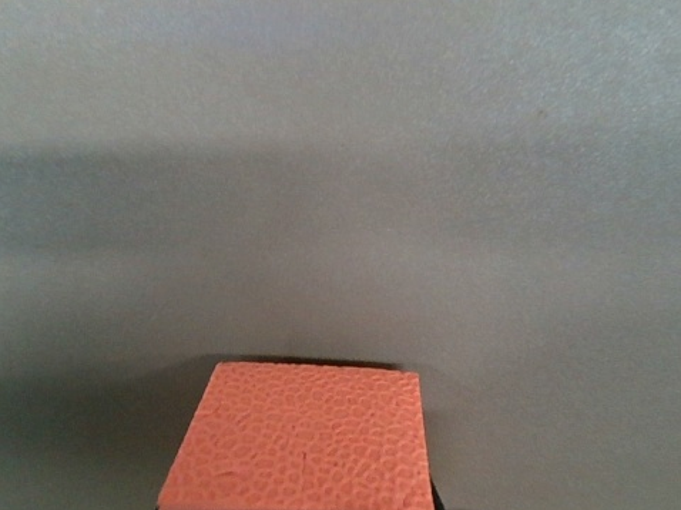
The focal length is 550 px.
need distance the surface at column 73, row 363 to the spot near column 298, row 467
Approximately 3.9 inches.
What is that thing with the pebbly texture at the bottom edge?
It looks like an orange-red pad with a bumpy, leathery surface.
Which of the surface at column 406, row 415 and the surface at column 144, row 477 is at the greater distance from the camera?
The surface at column 144, row 477.
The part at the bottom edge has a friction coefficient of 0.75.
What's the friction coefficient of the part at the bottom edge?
0.75
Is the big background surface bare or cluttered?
Bare
depth of the spot near column 298, row 467
Approximately 4.8 inches.
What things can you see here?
An orange-red pad and a plain grey surface
